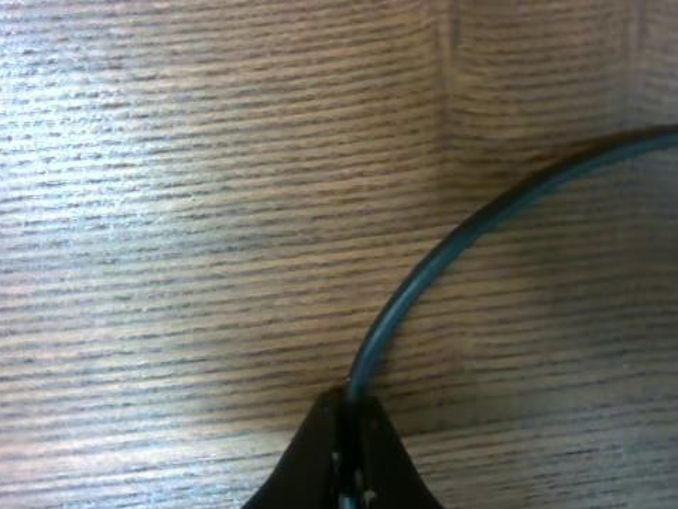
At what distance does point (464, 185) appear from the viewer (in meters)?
0.092

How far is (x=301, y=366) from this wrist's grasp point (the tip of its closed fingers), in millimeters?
14

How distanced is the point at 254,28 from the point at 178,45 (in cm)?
1.4

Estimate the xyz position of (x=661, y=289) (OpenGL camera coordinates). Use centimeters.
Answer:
(7.0, -0.8, -9.7)

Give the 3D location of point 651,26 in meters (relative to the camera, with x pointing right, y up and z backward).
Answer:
(0.061, 0.045, -0.087)

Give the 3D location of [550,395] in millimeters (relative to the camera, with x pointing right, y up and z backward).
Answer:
(47, -32, -101)

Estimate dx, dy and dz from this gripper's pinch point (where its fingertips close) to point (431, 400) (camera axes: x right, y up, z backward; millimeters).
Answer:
(19, 2, -5)

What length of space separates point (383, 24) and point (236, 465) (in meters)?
0.097

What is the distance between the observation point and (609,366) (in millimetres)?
100

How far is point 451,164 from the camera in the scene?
0.091 m

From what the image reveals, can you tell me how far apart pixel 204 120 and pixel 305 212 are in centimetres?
2.6

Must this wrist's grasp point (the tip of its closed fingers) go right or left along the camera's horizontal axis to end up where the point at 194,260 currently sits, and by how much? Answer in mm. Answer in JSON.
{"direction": "left", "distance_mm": 31}

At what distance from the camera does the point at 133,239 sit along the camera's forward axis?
0.092m

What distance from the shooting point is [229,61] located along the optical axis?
8.6 cm

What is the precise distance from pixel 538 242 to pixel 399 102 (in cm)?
4.1

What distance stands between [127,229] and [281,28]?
0.049 metres

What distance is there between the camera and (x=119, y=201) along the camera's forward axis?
0.090 metres

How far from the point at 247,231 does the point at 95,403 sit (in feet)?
0.163

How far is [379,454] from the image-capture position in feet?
0.218

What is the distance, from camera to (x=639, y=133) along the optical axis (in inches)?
3.55

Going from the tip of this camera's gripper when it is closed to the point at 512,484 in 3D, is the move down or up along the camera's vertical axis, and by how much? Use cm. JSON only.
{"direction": "down", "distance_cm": 2.0}

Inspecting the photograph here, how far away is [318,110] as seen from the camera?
0.088m
